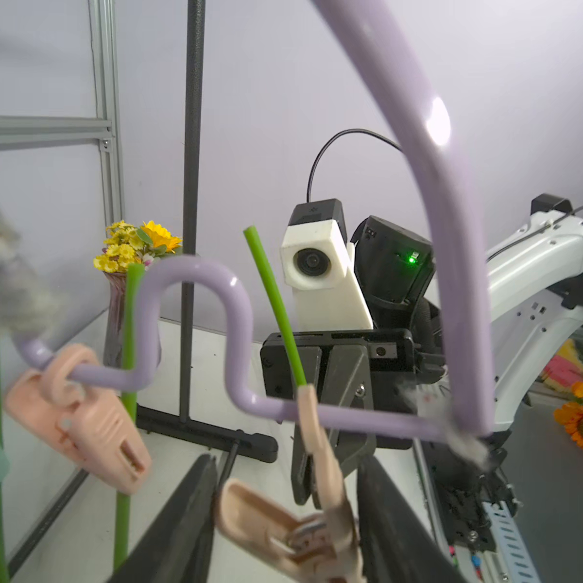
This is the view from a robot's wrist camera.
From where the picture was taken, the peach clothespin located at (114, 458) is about 10 cm away.
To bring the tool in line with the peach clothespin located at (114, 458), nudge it left.
